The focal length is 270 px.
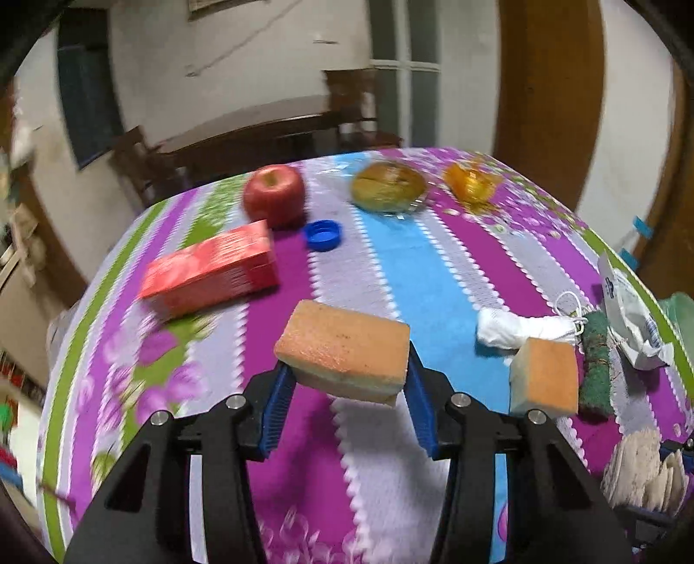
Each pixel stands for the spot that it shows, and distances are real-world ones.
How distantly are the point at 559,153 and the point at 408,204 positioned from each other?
1.829 meters

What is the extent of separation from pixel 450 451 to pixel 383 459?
0.266 feet

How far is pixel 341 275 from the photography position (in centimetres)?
23.4

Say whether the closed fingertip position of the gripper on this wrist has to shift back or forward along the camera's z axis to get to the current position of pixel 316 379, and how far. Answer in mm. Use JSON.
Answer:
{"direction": "back", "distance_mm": 30}

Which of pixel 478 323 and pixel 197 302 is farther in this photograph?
pixel 197 302

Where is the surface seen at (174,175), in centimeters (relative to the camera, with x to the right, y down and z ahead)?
(-129.1, -82.2, 153.2)

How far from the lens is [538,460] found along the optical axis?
45 mm

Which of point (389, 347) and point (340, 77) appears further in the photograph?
point (340, 77)

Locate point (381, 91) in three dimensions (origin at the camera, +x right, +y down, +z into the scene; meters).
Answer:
(0.271, -1.664, 1.814)

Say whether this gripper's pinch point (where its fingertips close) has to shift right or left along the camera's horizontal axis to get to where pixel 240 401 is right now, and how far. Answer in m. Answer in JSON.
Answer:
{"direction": "left", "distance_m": 0.035}

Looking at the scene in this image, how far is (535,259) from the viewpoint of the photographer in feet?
0.756

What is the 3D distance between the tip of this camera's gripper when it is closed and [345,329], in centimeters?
3.3

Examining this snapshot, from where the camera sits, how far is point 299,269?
244mm

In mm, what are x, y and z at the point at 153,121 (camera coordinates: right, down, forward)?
(-1631, -1381, 1430)

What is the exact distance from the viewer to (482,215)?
0.957ft

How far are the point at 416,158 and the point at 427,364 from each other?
42.1 centimetres

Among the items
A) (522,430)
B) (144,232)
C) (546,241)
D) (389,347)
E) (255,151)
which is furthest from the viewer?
(255,151)

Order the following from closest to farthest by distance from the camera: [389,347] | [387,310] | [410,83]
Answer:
[389,347] → [387,310] → [410,83]

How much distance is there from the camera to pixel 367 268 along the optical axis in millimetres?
238

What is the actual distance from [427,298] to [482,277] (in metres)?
0.060

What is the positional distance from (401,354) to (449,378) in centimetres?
8.1

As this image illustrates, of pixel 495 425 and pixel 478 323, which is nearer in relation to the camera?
pixel 495 425

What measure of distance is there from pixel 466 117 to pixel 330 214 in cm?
234.1

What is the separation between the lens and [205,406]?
15.2 centimetres

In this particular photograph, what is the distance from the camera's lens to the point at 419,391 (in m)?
0.086

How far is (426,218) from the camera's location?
0.293 m

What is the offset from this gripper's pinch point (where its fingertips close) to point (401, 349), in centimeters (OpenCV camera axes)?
(2.0, -1.1, -3.1)
